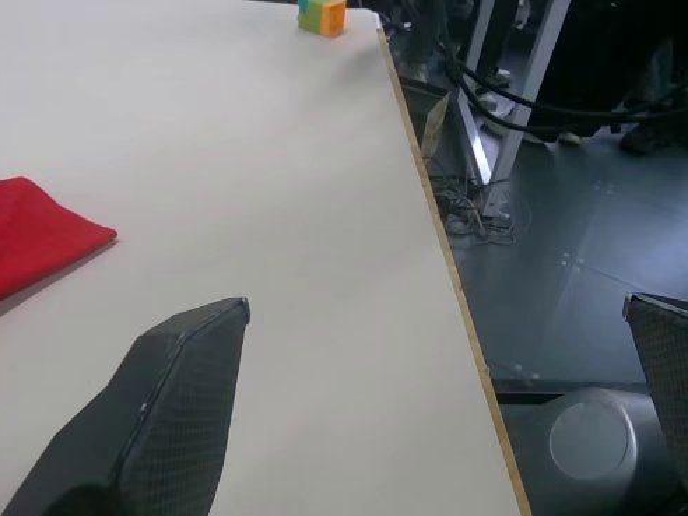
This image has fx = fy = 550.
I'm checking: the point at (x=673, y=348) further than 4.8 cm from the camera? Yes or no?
Yes.

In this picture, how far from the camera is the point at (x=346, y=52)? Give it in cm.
Roughly 52.7 cm.

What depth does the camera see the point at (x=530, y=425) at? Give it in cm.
Roughly 40.1 cm.

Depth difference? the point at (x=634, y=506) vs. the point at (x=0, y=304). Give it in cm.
Roughly 8.4 cm.

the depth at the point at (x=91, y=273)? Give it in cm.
Roughly 28.2 cm.

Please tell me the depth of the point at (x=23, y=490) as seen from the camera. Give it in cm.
Roughly 5.7 cm.

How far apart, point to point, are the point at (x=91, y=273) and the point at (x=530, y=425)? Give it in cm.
Roughly 31.5 cm.

